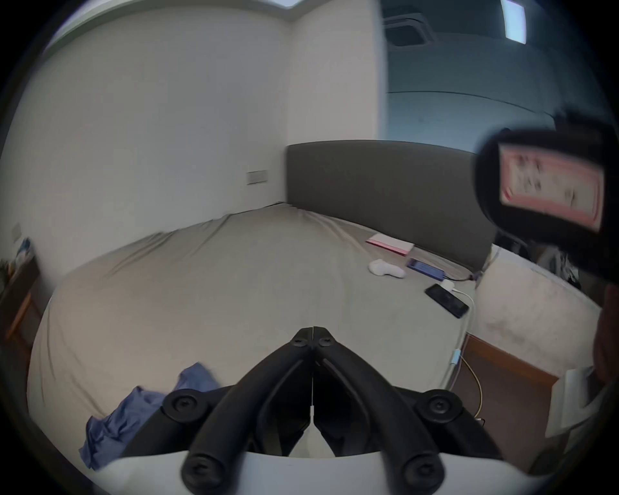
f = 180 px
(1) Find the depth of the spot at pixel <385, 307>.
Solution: In this image, the depth of the spot at pixel <385, 307> is roughly 50.0 centimetres.
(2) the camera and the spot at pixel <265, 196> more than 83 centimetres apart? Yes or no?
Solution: Yes.
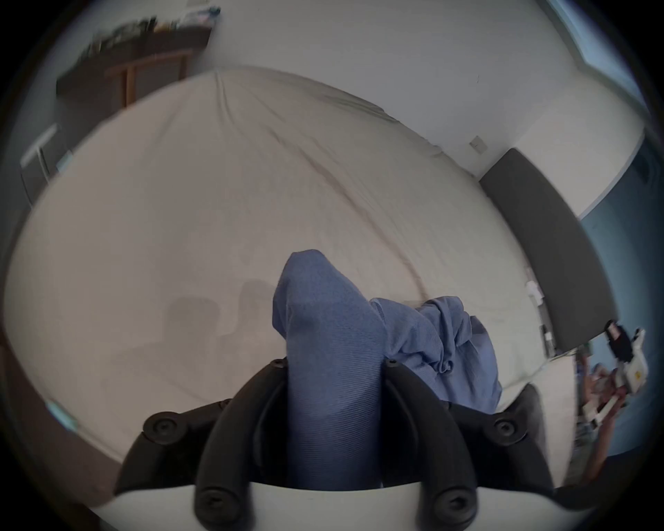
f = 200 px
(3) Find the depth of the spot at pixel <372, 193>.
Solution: In this image, the depth of the spot at pixel <372, 193> is roughly 37.7 centimetres.
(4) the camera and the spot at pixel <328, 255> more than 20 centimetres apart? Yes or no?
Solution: Yes.
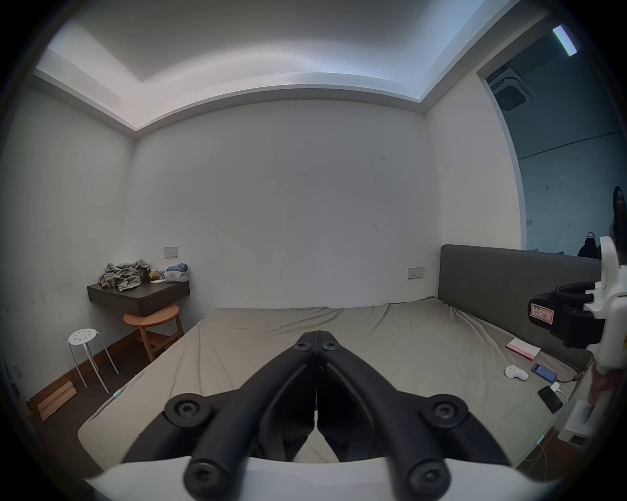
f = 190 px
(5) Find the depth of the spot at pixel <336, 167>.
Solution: In this image, the depth of the spot at pixel <336, 167> is roughly 139.7 centimetres.
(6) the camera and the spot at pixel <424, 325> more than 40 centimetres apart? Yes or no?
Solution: Yes.
